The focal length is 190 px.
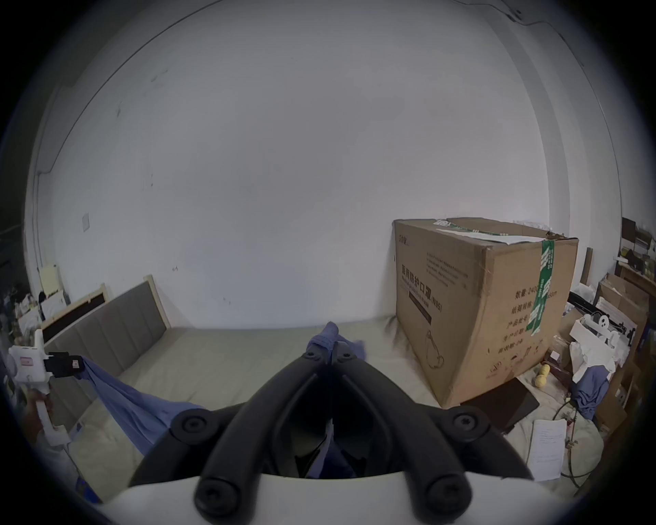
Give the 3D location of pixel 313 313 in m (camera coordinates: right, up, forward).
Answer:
(-0.074, -0.270, 1.015)

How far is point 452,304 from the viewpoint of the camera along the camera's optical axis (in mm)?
427

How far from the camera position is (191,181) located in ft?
2.689

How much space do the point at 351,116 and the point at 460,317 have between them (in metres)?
0.913

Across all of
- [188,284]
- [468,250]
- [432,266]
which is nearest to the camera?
[468,250]

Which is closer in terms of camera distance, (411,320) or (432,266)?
(432,266)

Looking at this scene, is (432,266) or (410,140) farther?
(410,140)

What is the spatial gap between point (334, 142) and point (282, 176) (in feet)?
0.954

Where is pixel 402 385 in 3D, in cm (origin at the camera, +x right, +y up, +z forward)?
(25.6, -41.7, 54.9)

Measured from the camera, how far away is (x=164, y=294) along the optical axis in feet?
3.291

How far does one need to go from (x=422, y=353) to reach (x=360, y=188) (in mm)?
740

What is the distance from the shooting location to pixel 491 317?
1.052ft

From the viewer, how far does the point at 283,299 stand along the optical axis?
99.4 centimetres

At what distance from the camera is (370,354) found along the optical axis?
0.733 meters

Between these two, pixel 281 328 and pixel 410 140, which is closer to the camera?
pixel 410 140

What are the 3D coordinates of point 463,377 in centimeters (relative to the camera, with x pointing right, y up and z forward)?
(36.1, -30.6, 37.5)

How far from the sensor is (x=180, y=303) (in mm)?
1016

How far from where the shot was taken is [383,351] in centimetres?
73.8

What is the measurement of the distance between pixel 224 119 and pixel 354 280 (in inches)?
42.69

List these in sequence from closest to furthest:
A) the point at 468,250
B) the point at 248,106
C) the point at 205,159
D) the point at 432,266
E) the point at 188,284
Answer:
1. the point at 468,250
2. the point at 432,266
3. the point at 248,106
4. the point at 205,159
5. the point at 188,284

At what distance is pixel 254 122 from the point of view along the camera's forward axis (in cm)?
74.6

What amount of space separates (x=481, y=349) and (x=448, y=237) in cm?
29.6

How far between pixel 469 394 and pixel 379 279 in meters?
0.671
